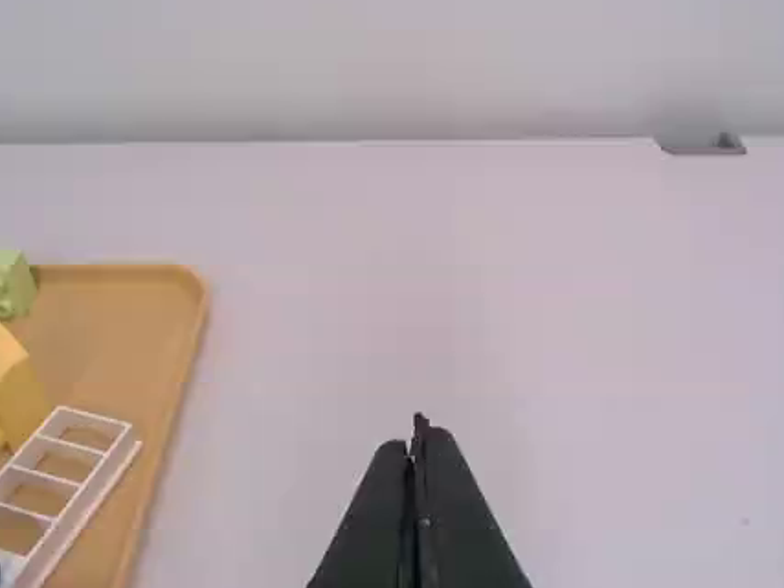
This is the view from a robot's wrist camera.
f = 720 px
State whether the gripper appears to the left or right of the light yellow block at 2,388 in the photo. right
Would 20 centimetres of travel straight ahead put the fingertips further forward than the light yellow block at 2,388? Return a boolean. True
